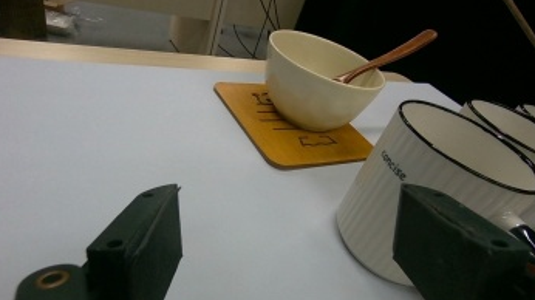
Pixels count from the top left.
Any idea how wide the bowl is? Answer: roughly 10.2 cm
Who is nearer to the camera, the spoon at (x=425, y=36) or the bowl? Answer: The nearer one is the bowl.
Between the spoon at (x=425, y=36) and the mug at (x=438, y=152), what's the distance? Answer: They're about 23.8 cm apart.
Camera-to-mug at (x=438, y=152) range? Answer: Somewhere near 16.9 cm.
